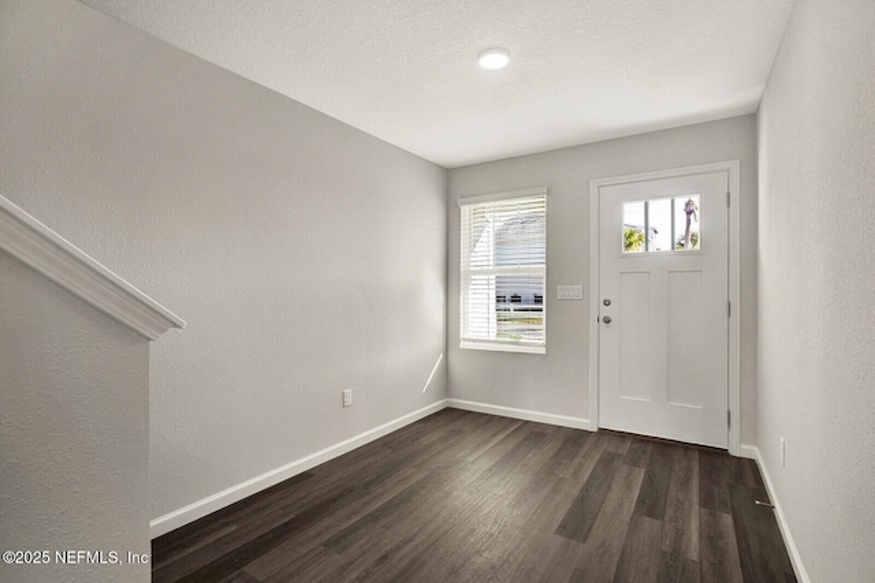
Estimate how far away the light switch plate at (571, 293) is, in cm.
380.1
